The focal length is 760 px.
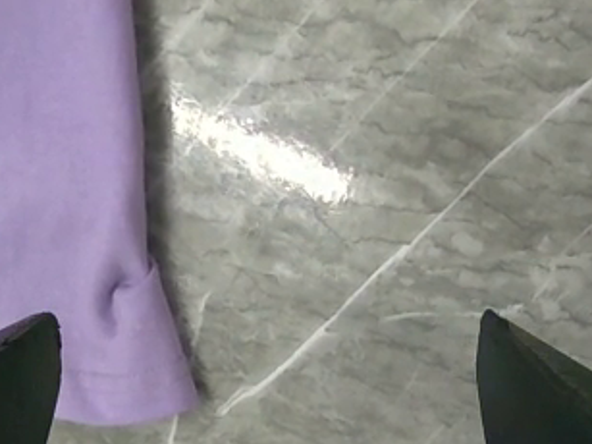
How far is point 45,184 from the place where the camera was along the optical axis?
0.924 feet

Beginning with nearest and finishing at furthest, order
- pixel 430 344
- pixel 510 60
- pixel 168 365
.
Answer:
1. pixel 510 60
2. pixel 430 344
3. pixel 168 365

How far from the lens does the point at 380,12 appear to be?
233 millimetres

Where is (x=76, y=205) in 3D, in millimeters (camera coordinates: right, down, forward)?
(-80, -6, 276)

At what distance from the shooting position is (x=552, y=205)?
23.1 cm

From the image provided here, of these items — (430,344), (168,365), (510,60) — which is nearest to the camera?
(510,60)

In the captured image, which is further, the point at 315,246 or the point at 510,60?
the point at 315,246

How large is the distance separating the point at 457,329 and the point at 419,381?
2.4 cm

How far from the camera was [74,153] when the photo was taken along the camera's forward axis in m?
0.273

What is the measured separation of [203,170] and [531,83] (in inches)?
4.40

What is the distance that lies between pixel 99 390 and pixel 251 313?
66 mm

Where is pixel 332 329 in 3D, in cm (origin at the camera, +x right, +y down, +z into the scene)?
(1.3, 3.7, 26.4)

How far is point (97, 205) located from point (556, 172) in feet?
0.508

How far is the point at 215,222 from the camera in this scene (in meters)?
0.268

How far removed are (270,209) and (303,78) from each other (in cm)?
4.6

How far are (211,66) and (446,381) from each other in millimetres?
132

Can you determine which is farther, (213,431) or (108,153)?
(213,431)

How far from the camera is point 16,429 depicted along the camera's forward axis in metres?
0.125

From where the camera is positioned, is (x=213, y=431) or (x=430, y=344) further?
(x=213, y=431)

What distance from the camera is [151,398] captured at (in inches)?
10.82

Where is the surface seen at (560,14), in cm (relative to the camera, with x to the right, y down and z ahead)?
(7.5, -5.9, 21.8)

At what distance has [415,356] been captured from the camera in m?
0.256

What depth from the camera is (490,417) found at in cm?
13.7
